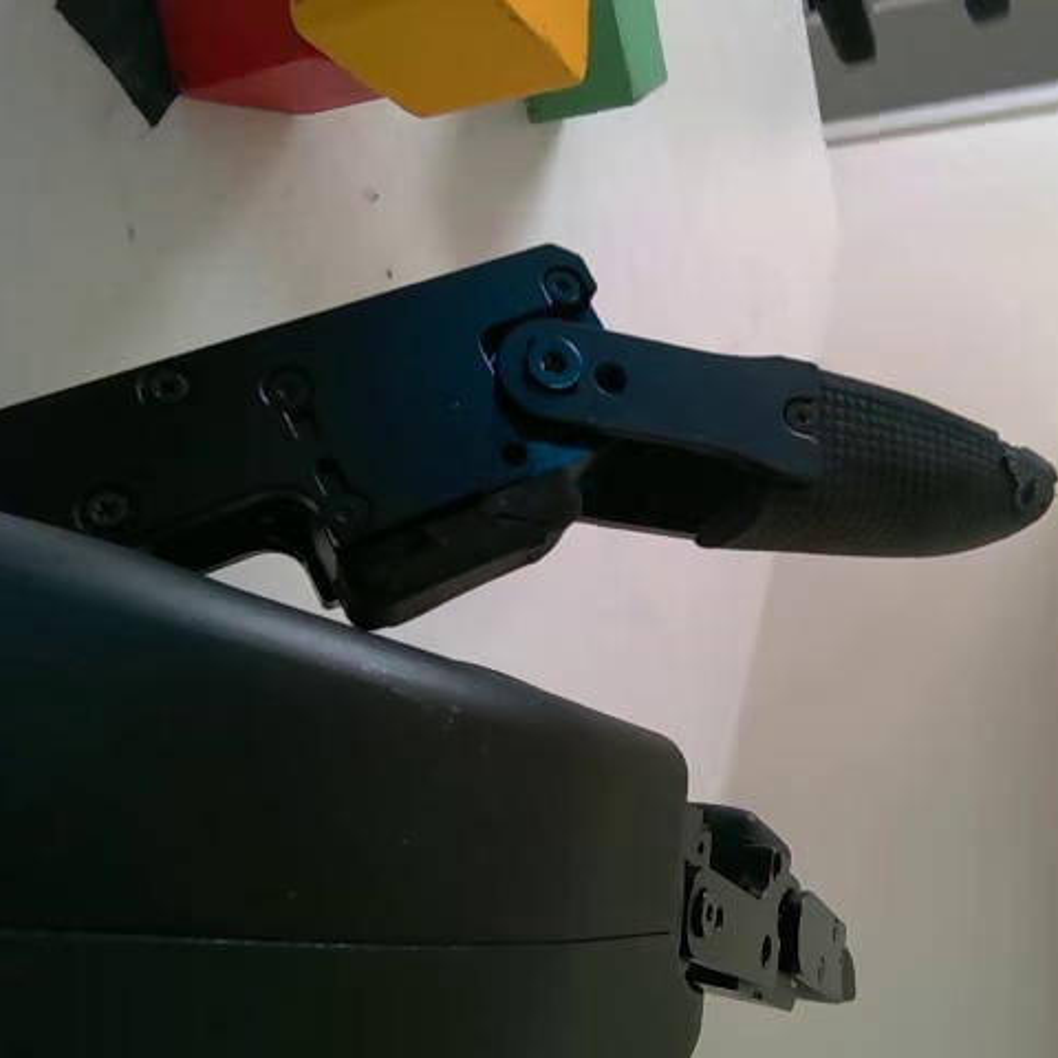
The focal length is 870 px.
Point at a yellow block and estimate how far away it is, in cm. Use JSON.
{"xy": [444, 56], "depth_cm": 18.9}
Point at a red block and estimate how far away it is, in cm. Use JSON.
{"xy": [236, 54], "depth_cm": 19.7}
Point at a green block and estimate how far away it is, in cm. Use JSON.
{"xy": [624, 54], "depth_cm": 32.2}
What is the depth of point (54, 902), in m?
0.049
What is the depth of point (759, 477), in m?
0.097
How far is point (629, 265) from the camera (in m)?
0.429
